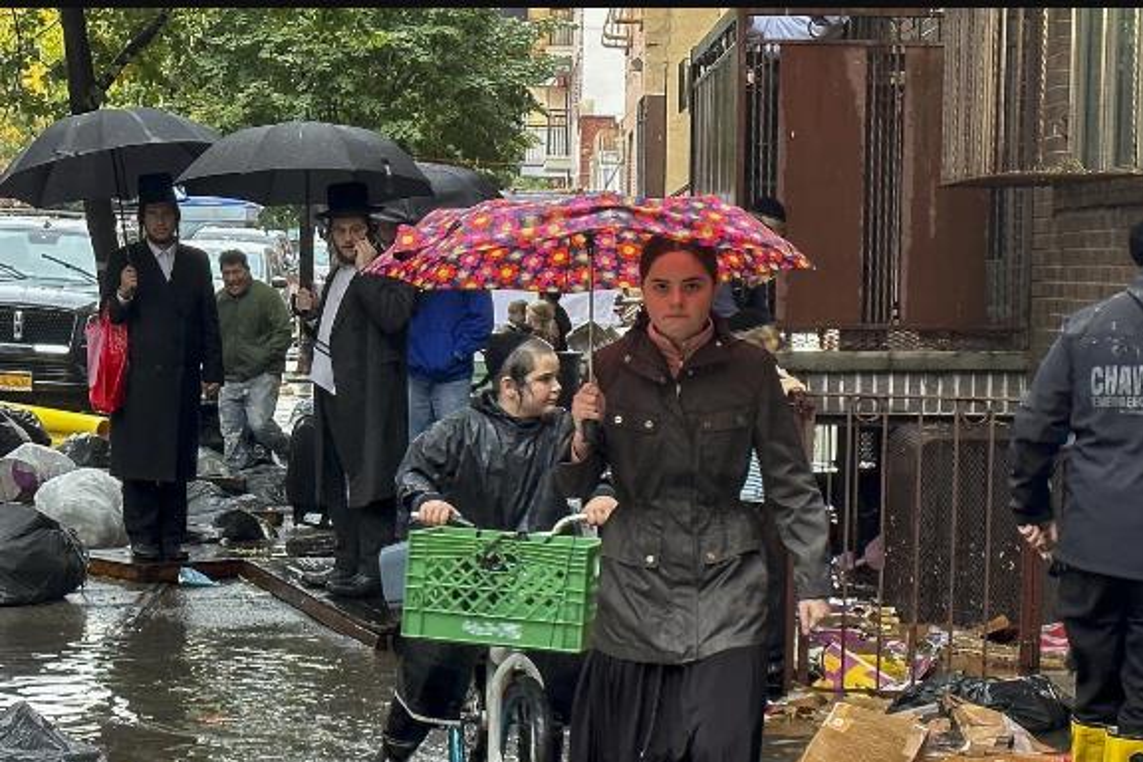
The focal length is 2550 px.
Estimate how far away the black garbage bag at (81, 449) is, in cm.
1806.2
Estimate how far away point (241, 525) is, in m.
16.172
